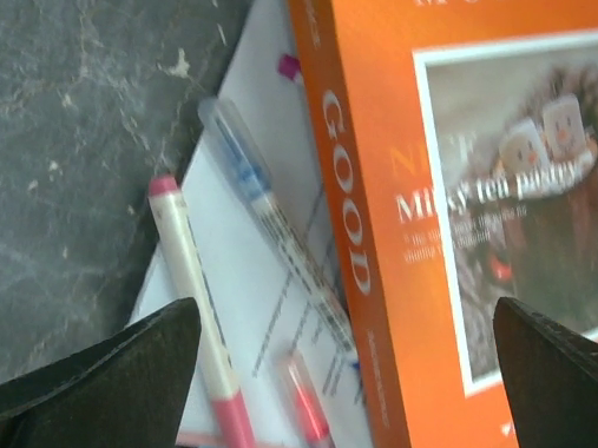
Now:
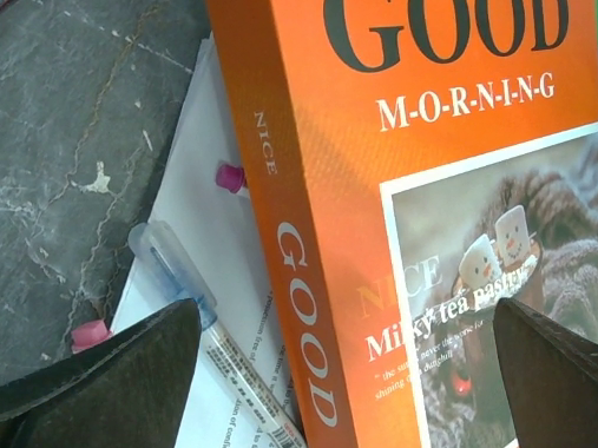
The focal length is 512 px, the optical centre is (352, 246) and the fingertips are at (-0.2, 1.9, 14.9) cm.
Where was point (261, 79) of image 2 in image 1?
out of view
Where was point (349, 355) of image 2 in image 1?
[379, 215]
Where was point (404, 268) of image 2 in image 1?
[437, 137]
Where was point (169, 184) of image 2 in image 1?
[236, 68]
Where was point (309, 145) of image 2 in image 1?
[342, 8]
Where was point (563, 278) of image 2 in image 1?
out of view
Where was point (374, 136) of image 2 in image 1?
[408, 6]
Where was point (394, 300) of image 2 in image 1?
[426, 166]
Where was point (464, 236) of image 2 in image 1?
[505, 117]
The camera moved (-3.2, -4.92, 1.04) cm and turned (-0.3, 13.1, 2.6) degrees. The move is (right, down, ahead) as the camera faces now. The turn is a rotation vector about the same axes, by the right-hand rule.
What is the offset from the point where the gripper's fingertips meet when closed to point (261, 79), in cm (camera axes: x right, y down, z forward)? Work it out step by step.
In image 1: out of view, so can't triangulate
Depth by eye ≈ 15.6 cm
Right of the camera = (x - centre x) × depth / focal length = (261 - 352) × 15.6 / 512 = -2.8 cm
Down from the camera = (y - centre y) × depth / focal length = (79 - 246) × 15.6 / 512 = -5.1 cm
From the fingertips = (right, down, depth) - fingertips = (-2.8, -5.1, 15.6) - (-0.2, 1.9, 14.9) = (-2.6, -7.0, 0.7) cm
If I closed now, would that point be between the fingertips? no
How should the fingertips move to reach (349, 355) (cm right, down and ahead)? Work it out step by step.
In image 1: (379, 215)
Lens distortion: small
With the camera's turn undone = (379, 215) rotated by (0.3, -13.1, -2.6) degrees = (259, 213)
Parallax in y = 213 - 355 = -142 px
Pixels from centre = 213 - 246 = -33 px
Depth = (focal length × move down - pixels from centre × move ahead) / parallax = (512 × (-4.92) - (-33) × 1.04) / (-142) = (-2519.04 - (-34.32)) / (-142) = -2484.72 / (-142) = 17.5 cm
Right of the camera = (x - centre x) × depth / focal length = (349 - 352) × 17.5 / 512 = -0.1 cm
Down from the camera = (y - centre y) × depth / focal length = (355 - 246) × 17.5 / 512 = 3.7 cm
From the fingertips = (right, down, depth) - fingertips = (-0.1, 3.7, 17.5) - (-0.2, 1.9, 14.9) = (0.1, 1.8, 2.6) cm
If I closed now, would that point be between the fingertips? no
